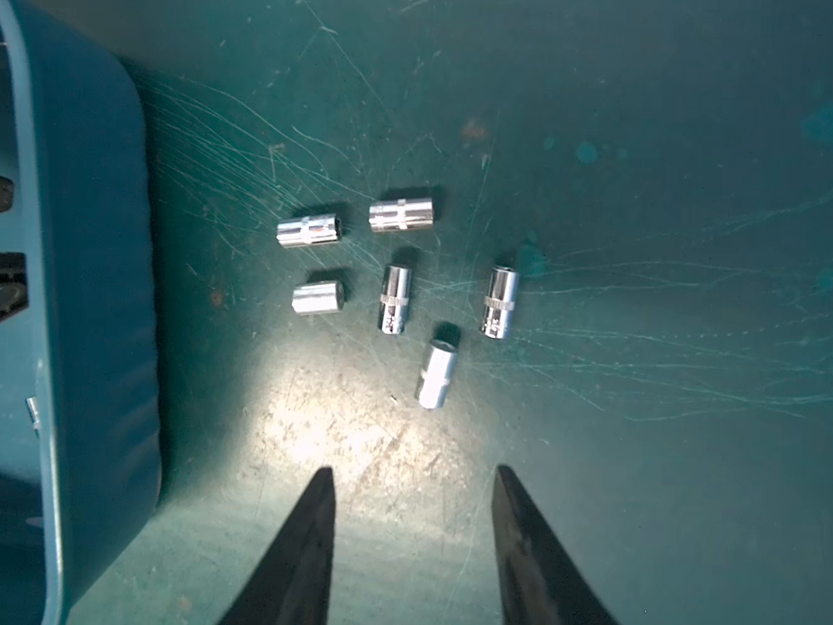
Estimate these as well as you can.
the shiny metal socket seen at (505, 278) lateral offset from jaws (m; use signs: + is right) ... +0.040
the chrome socket seen at (319, 229) lateral offset from jaws (m; count right as positive) ... -0.036
tool tip to the shiny metal socket seen at (505, 278) along axis (m) ... 0.084
the chrome socket seen at (319, 229) ahead of fingertips along the gripper's axis (m) ... 0.101
